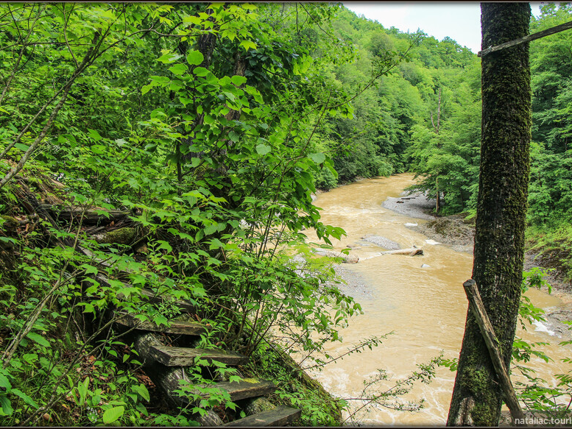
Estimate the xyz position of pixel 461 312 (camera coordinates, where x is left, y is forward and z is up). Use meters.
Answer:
(-4.41, 8.07, -2.47)

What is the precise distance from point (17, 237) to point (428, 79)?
67.2 m

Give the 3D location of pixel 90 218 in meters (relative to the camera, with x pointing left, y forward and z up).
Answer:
(2.05, 3.31, -0.05)

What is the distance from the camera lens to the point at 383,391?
4.92 meters

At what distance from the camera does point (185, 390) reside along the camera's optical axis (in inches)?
76.9

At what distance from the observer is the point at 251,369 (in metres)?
2.82

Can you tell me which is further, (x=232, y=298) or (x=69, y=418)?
(x=232, y=298)

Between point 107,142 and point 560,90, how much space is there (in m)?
18.4

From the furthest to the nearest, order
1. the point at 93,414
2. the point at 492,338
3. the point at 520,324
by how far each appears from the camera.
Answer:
the point at 520,324 > the point at 492,338 > the point at 93,414

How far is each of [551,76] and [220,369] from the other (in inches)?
751

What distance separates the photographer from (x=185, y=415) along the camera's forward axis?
2044 mm

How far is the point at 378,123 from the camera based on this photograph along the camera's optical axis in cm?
268

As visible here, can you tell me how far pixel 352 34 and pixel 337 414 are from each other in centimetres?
6179

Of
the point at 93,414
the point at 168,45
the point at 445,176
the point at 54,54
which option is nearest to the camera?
the point at 93,414

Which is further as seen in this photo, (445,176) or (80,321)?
(445,176)

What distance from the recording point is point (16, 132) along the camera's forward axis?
1.95m

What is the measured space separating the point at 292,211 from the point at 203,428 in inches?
58.1

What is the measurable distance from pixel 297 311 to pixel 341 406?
1.40 m

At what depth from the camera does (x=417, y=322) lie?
7578 millimetres

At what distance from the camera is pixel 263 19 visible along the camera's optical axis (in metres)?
4.47

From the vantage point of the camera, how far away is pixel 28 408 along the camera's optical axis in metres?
1.57

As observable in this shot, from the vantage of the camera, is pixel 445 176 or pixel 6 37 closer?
pixel 6 37

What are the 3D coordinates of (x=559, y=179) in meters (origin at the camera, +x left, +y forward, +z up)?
(-10.74, 12.61, 1.36)
